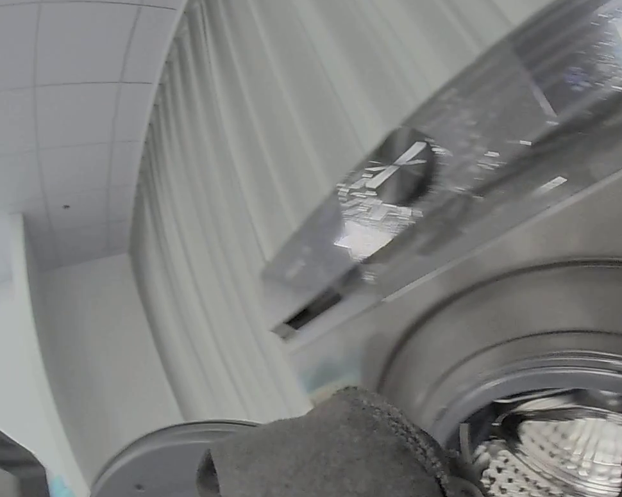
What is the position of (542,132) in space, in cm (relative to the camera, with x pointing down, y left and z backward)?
(-7.4, -12.7, -16.0)

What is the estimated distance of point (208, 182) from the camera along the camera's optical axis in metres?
1.794

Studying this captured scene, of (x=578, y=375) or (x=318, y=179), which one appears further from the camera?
(x=318, y=179)

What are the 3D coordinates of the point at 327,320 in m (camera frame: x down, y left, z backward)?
(0.078, -0.016, -0.363)

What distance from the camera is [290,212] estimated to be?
3.752 ft

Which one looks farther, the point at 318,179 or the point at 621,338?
the point at 318,179

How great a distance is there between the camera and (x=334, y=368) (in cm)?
37.0

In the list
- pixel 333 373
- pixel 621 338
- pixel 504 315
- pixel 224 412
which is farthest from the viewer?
pixel 224 412

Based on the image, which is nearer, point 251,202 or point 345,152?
point 345,152

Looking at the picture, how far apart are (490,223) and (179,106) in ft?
8.125

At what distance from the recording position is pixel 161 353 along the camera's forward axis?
148.28 inches

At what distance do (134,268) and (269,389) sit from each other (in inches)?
143.01

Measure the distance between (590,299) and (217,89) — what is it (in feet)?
6.036

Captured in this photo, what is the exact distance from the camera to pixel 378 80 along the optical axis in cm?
83.4

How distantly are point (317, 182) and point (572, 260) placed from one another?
90.0 cm

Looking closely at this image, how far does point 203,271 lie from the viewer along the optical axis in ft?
6.545

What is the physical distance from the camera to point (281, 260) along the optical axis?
0.434 metres

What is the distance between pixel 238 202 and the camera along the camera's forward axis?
1.495m

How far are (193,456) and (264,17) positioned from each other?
4.851 feet

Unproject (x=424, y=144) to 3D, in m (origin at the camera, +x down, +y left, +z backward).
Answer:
(-0.077, -0.076, -0.228)

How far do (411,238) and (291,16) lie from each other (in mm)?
1210

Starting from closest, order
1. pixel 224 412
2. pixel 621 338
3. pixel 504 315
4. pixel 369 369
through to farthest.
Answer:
pixel 621 338
pixel 504 315
pixel 369 369
pixel 224 412

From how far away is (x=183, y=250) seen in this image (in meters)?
2.340
